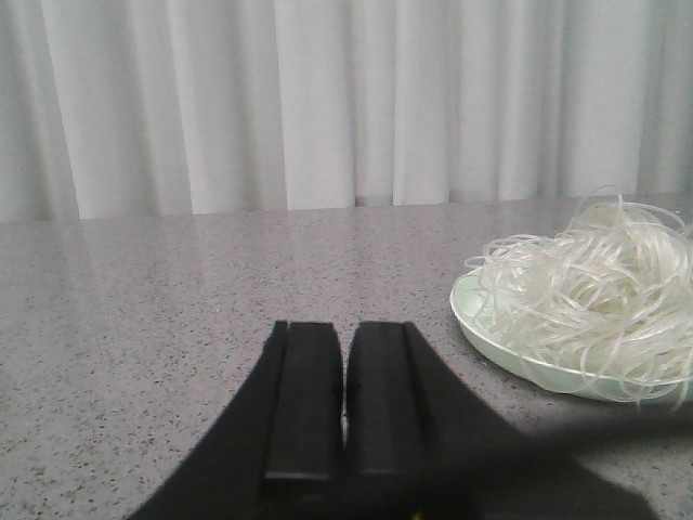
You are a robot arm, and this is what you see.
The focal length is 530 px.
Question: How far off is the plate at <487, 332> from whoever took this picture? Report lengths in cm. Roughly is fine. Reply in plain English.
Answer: 34 centimeters from the camera.

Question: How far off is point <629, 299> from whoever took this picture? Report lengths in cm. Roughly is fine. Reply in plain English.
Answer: 28 centimeters from the camera.

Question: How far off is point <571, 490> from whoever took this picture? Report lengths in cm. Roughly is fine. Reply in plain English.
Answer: 6 centimeters from the camera.

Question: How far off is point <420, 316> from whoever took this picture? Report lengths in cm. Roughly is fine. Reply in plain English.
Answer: 38 centimeters from the camera.

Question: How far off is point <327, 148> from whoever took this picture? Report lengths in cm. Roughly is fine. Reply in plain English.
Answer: 70 centimeters from the camera.

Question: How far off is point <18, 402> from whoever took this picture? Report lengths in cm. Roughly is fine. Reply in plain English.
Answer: 31 centimeters from the camera.

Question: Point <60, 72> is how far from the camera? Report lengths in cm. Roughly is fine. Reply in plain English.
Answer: Roughly 67 centimeters from the viewpoint.

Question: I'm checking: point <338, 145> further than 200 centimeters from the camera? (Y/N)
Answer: N

